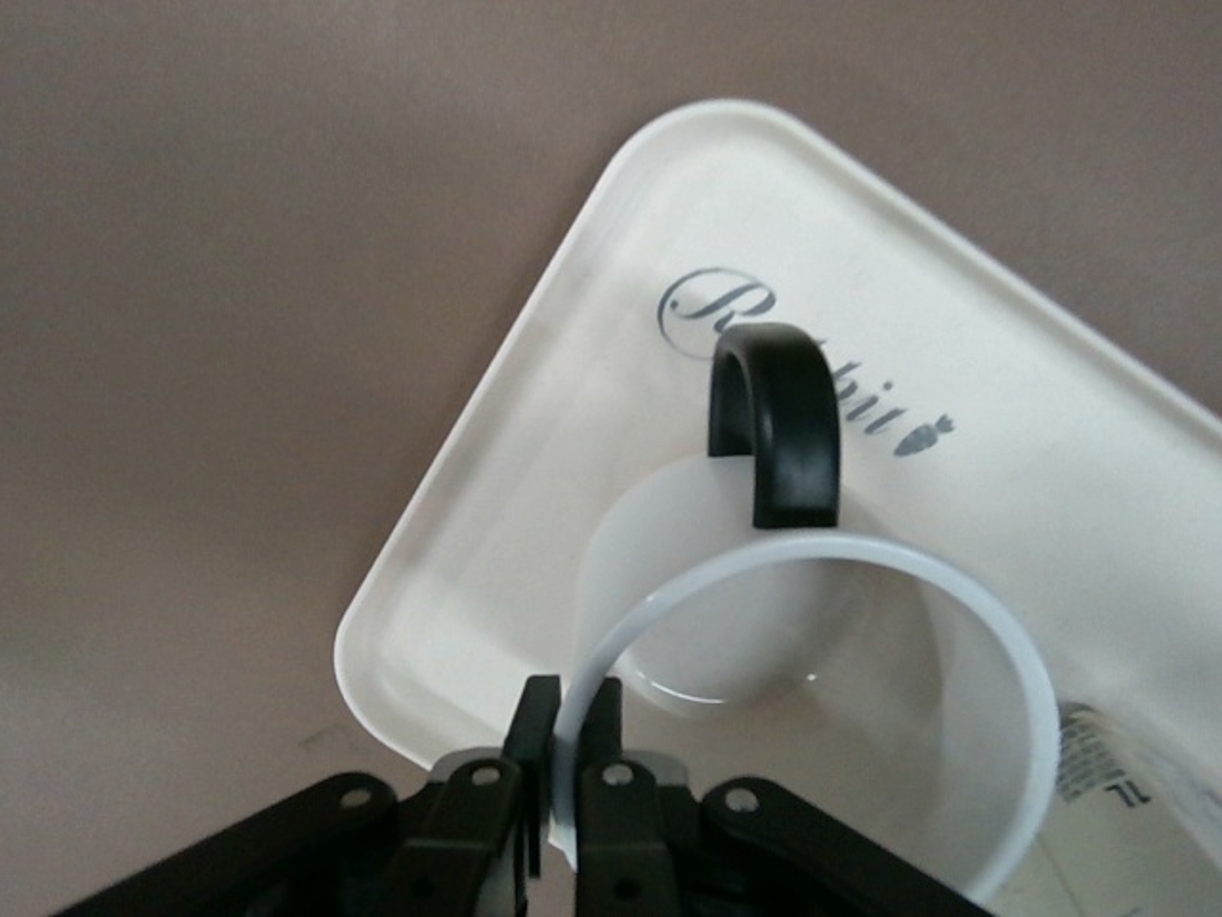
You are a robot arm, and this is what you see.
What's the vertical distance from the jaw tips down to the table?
0.070 m.

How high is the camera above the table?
0.208 m.

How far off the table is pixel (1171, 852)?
0.051 m.

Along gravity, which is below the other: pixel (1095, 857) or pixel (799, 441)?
Pixel (1095, 857).

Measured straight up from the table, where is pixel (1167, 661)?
0.000 m.

